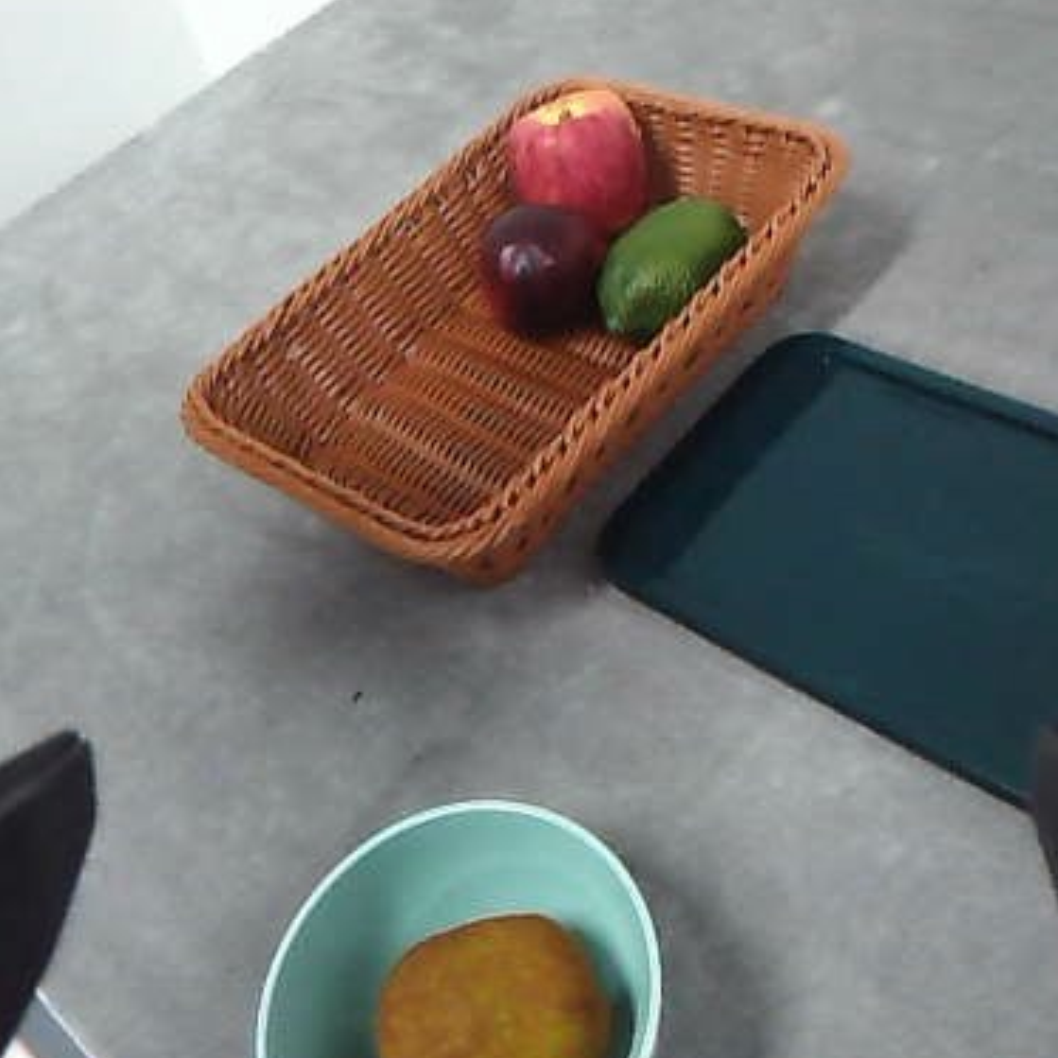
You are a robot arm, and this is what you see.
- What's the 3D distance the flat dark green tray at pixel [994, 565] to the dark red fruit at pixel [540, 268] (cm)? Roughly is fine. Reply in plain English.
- A straight line from the flat dark green tray to the dark red fruit at pixel [540, 268] would be 24 cm long.
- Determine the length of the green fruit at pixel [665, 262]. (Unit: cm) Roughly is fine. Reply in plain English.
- A ruler laid along the green fruit at pixel [665, 262] would read about 8 cm.
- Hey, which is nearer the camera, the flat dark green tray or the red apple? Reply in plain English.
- The nearer to the camera, of the flat dark green tray and the red apple, is the flat dark green tray.
